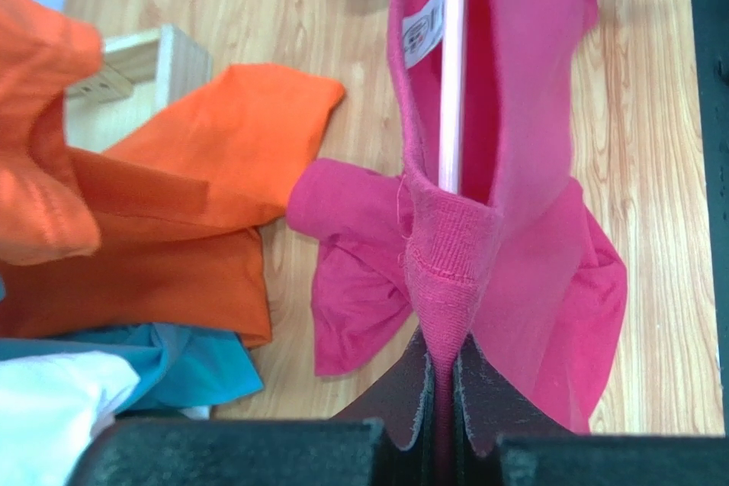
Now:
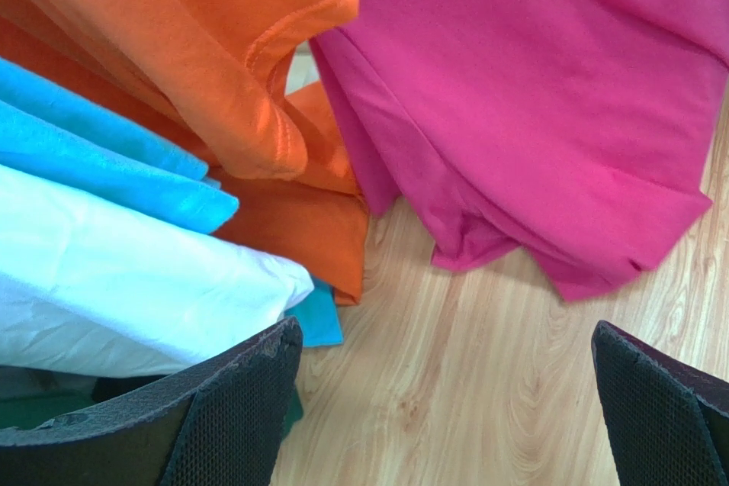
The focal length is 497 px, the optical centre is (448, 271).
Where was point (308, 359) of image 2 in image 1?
[232, 413]
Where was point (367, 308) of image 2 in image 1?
[281, 342]
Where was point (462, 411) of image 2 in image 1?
hidden
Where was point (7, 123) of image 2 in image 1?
out of view
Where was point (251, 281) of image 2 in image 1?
[23, 401]
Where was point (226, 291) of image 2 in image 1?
out of view
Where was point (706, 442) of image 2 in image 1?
on the gripper
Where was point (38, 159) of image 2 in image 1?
out of view
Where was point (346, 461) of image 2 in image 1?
out of view
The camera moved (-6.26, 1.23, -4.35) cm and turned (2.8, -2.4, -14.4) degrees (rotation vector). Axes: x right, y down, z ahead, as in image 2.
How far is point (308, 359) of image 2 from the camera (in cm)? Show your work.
Match in image 1: (232, 413)
Lens distortion: small
Corrected for the turn = (232, 413) rotated by (-2.8, 2.4, 14.4) degrees = (223, 381)
Shift in x = 223 - 308 = -85 px
Pixels from centre = 223 - 448 = -225 px
Depth = (focal length × move right - pixels from centre × move ahead) / shift = (497 × (-6.26) - (-225) × (-4.35)) / (-85) = (-3111.22 - 978.75) / (-85) = -4089.97 / (-85) = 48.1 cm
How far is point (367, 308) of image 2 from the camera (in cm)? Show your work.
Match in image 1: (281, 342)
Lens distortion: small
Corrected for the turn = (281, 342) rotated by (-2.8, 2.4, 14.4) degrees = (287, 325)
Shift in x = 287 - 367 = -80 px
Pixels from centre = 287 - 448 = -161 px
Depth = (focal length × move right - pixels from centre × move ahead) / shift = (497 × (-6.26) - (-161) × (-4.35)) / (-80) = (-3111.22 - 700.35) / (-80) = -3811.57 / (-80) = 47.6 cm
